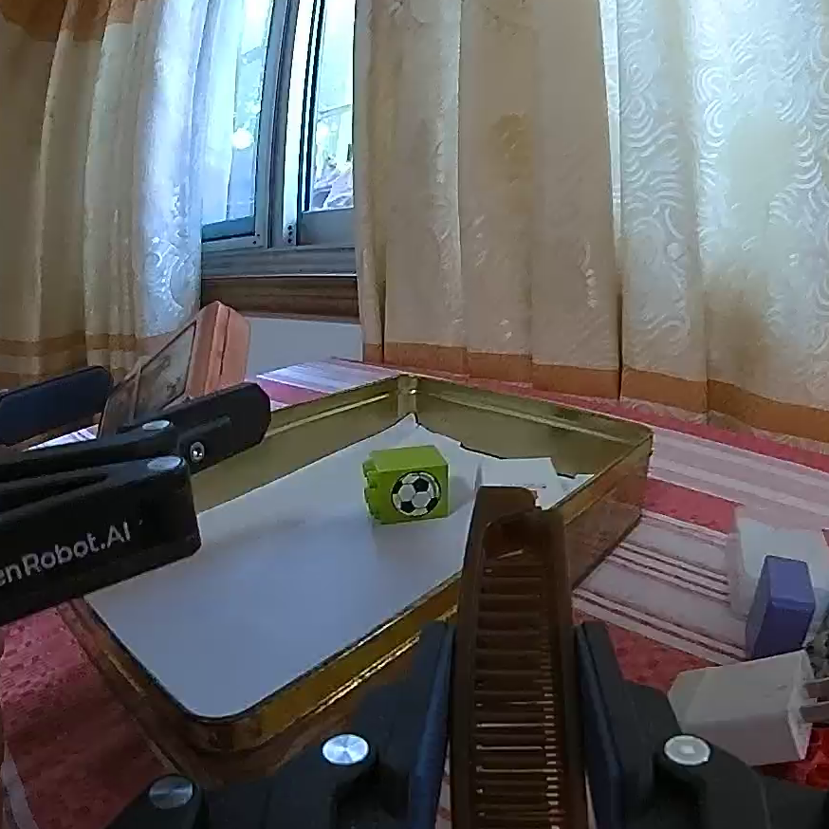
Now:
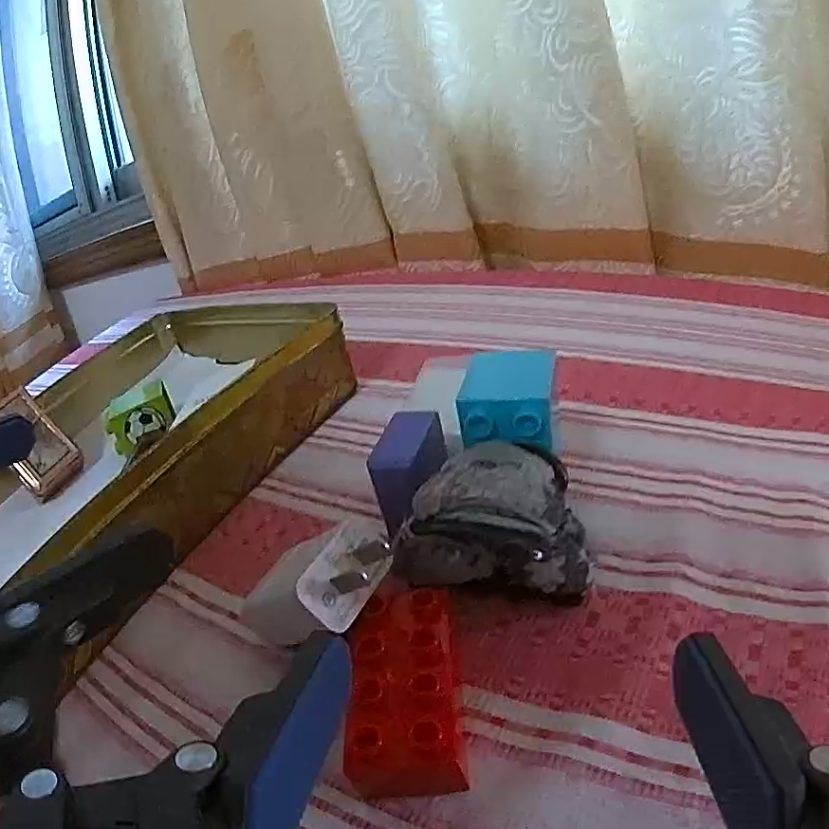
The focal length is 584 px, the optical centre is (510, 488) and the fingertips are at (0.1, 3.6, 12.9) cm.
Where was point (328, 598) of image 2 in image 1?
[799, 726]
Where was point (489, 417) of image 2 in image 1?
out of view
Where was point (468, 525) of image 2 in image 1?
out of view
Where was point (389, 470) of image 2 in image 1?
[789, 610]
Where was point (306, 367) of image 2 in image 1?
[625, 485]
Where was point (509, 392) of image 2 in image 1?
out of view
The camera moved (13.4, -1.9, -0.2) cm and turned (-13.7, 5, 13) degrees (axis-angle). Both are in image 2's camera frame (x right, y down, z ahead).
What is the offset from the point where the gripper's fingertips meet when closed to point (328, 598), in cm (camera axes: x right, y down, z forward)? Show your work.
Match in image 1: (799, 726)
Lens distortion: too large to triangulate
Estimated depth ≈ 16.4 cm
Right of the camera ≈ -5.3 cm
Down from the camera ≈ 3.2 cm
From the fingertips = (right, down, depth) - fingertips = (-5.3, 3.2, 16.4) - (0.1, 3.6, 12.9) = (-5.4, -0.4, 3.5) cm
Between the fingers? no
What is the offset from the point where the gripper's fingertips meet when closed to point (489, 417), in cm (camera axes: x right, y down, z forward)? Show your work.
Match in image 1: out of view, so can't triangulate
Estimated depth ≈ 18.9 cm
Right of the camera = (x - centre x) · depth / focal length = (489 - 510) · 18.9 / 584 = -0.7 cm
Down from the camera = (y - centre y) · depth / focal length = (417 - 488) · 18.9 / 584 = -2.3 cm
From the fingertips = (right, down, depth) - fingertips = (-0.7, -2.3, 18.9) - (0.1, 3.6, 12.9) = (-0.8, -5.9, 6.0) cm
Between the fingers? no
